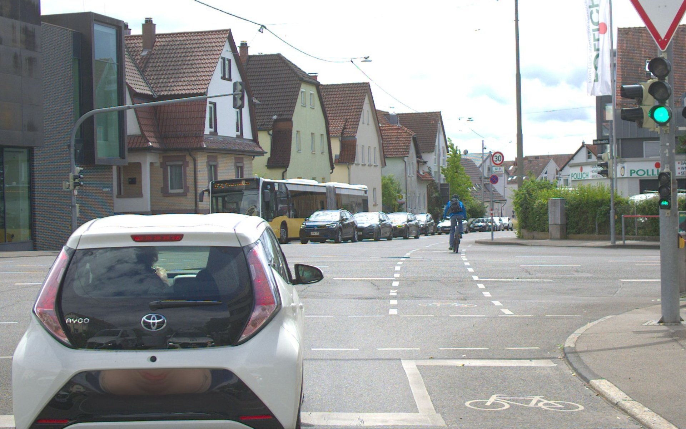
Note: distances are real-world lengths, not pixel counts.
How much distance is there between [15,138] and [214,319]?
38366mm

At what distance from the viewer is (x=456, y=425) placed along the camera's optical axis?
8591 mm

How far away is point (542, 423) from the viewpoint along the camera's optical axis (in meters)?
8.72

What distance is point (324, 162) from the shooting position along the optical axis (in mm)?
78651

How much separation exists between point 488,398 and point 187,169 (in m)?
52.5

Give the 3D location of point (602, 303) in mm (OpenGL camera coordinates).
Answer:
(4227, -1496, -19786)

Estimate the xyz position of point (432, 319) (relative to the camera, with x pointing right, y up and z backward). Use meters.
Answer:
(1.24, -1.47, -16.65)

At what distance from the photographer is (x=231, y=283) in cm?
661

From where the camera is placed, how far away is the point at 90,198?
49927mm

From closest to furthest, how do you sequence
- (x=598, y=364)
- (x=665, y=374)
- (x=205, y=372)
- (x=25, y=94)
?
(x=205, y=372), (x=665, y=374), (x=598, y=364), (x=25, y=94)

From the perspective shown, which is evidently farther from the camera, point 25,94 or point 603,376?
point 25,94

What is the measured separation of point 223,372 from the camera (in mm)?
6443

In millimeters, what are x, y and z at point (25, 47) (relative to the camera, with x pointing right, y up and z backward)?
(-11416, 5843, -44298)

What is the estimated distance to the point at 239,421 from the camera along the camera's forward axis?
252 inches

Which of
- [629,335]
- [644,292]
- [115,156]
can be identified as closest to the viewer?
[629,335]

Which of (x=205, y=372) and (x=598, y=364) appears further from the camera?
(x=598, y=364)

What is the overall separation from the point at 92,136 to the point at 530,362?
132 feet

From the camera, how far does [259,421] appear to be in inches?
251

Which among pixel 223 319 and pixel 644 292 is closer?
pixel 223 319

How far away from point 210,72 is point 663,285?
1604 inches

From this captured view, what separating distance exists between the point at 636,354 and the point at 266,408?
6.59 m

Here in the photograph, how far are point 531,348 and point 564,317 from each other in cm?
375

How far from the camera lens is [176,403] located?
6.38m
